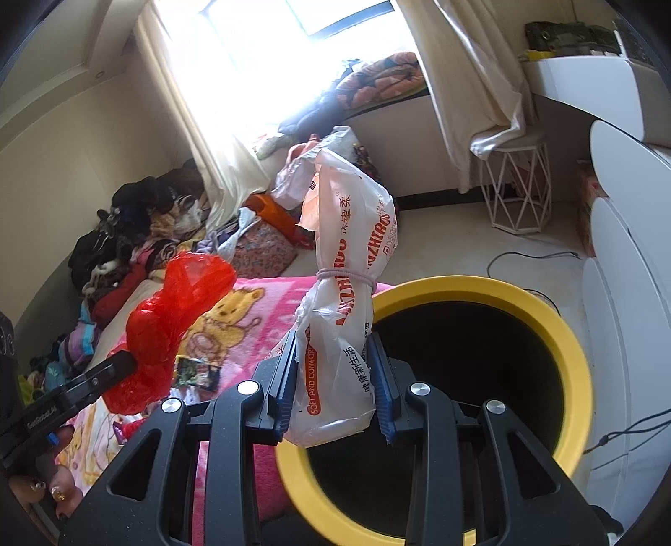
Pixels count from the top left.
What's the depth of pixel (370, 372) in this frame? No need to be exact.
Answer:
about 10 centimetres
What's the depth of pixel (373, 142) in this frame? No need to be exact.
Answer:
about 128 centimetres
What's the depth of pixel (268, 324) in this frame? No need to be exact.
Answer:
about 38 centimetres
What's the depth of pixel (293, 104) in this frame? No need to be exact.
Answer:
about 141 centimetres
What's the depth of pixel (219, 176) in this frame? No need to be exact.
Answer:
about 158 centimetres
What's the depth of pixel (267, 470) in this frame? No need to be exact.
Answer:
about 21 centimetres
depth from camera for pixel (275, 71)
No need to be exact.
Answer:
about 164 centimetres
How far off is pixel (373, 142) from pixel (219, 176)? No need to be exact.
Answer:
about 107 centimetres
